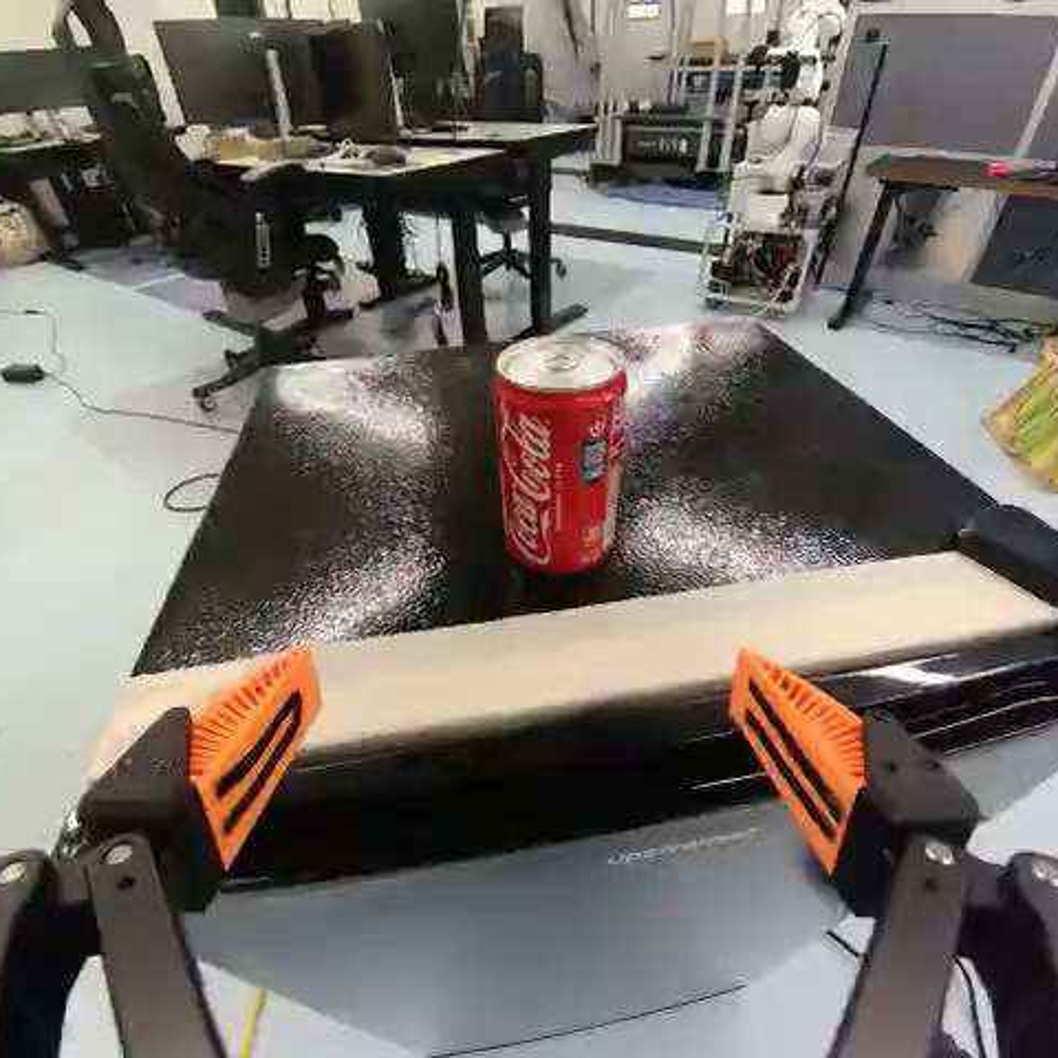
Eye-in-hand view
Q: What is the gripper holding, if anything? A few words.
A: Nothing, it's empty
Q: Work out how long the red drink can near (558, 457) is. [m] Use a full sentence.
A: The overall length of the red drink can near (558, 457) works out to 0.113 meters.
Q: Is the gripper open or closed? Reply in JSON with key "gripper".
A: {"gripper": "open"}
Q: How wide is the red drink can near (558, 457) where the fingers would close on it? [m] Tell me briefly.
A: The red drink can near (558, 457) is roughly 0.056 meters across.
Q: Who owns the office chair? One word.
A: Unknown
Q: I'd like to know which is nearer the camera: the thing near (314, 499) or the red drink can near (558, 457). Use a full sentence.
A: When the thing near (314, 499) and the red drink can near (558, 457) are compared by distance to the camera, the closer is the red drink can.
